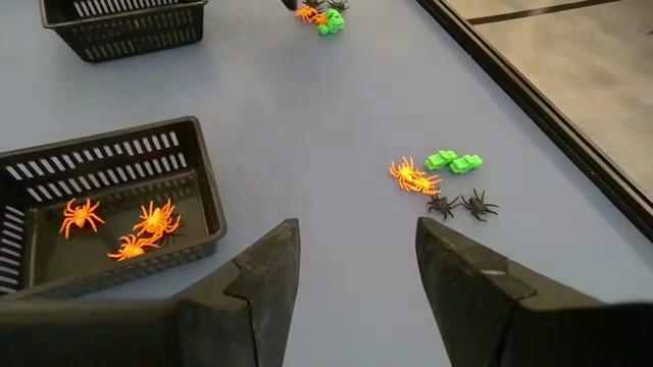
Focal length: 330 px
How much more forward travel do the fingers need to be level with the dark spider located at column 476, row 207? Roughly 0.183 m
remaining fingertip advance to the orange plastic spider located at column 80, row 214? Roughly 0.136 m
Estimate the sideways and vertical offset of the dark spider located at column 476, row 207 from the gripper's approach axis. Right 0.128 m and down 0.072 m
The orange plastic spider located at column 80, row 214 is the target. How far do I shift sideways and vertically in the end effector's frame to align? Left 0.202 m and down 0.057 m
